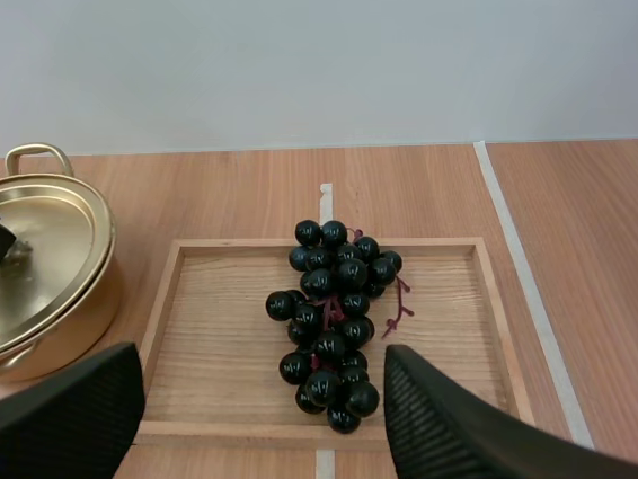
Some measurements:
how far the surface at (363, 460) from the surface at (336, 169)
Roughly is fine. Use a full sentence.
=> distance from the surface at (363, 460) to the surface at (336, 169) is roughly 277 millimeters
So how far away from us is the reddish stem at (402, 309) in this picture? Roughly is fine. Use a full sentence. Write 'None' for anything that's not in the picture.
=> Along the camera's viewing axis, the reddish stem at (402, 309) is 334 millimeters out.
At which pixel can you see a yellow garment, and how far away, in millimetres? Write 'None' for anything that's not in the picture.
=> None
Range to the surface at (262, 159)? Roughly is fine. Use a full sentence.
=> The estimated depth of the surface at (262, 159) from the camera is 469 millimeters.
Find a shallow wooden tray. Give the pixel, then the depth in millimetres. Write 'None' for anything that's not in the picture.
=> (213, 310), 342 millimeters
